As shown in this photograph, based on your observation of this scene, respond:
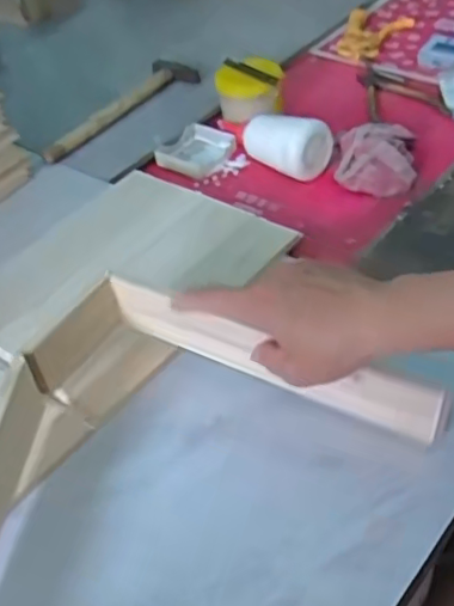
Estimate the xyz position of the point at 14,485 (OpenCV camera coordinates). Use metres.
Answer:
(-0.156, 0.135, 0.529)

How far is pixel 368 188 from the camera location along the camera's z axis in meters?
0.759

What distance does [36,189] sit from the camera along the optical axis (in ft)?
2.708

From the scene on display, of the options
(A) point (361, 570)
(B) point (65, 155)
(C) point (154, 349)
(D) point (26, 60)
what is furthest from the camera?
(D) point (26, 60)

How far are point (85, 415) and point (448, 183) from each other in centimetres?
45.4

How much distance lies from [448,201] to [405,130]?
10.7cm

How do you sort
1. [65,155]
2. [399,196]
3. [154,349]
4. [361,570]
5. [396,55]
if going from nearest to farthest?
[361,570]
[154,349]
[399,196]
[65,155]
[396,55]

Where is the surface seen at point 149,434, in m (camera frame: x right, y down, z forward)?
(-0.059, 0.101, 0.547)

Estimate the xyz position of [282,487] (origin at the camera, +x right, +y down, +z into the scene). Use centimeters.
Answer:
(3.9, 13.1, 50.3)

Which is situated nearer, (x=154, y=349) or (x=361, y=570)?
(x=361, y=570)

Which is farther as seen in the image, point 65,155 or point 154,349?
point 65,155

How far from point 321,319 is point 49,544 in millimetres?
240

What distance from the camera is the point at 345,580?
0.450 metres

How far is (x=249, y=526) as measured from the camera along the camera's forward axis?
1.586 ft

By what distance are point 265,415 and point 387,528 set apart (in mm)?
123

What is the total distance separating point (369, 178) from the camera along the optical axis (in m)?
0.762

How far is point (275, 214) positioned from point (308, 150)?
7.6cm

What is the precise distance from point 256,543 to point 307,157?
432mm

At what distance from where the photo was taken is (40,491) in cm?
51.4

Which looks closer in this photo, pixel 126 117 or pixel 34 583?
pixel 34 583

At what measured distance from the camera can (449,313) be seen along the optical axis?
0.414 m

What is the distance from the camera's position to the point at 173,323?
0.567 metres

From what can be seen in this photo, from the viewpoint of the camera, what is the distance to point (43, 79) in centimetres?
110.3
